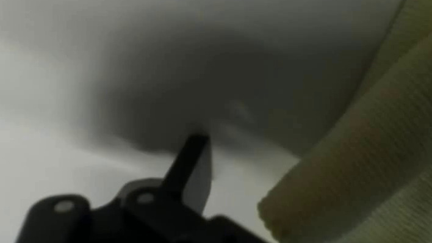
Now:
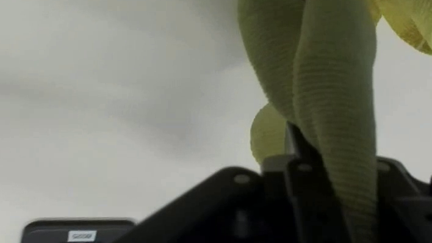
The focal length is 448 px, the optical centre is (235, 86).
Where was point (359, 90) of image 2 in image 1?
moved
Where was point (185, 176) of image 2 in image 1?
out of view
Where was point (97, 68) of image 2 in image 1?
out of view
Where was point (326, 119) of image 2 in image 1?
moved
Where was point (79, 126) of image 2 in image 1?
out of view
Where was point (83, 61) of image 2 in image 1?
out of view
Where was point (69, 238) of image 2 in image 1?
out of view
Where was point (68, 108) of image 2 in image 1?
out of view
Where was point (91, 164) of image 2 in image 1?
out of view
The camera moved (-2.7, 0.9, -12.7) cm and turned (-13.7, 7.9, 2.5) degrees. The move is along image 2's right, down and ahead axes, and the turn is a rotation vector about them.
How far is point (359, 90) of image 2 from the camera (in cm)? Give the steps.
In image 1: it moved, so can't triangulate
Estimated depth ~ 13.3 cm
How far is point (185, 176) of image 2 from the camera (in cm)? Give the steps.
In image 1: out of view, so can't triangulate
Estimated depth ~ 34.2 cm
